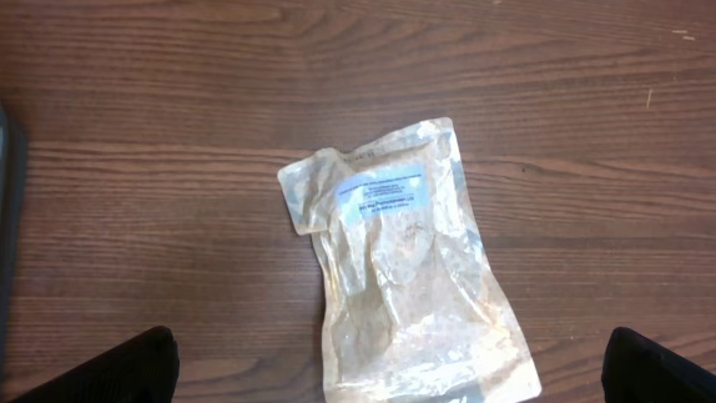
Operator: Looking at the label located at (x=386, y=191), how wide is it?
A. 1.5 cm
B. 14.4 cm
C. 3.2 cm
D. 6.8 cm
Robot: C
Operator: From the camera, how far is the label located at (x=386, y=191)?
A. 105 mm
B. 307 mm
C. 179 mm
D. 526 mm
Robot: B
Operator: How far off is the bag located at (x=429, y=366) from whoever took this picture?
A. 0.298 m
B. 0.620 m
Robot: A
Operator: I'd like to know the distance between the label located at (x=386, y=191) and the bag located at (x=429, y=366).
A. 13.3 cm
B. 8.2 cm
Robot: A
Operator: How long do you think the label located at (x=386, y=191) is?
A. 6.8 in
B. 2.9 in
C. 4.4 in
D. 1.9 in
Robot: B
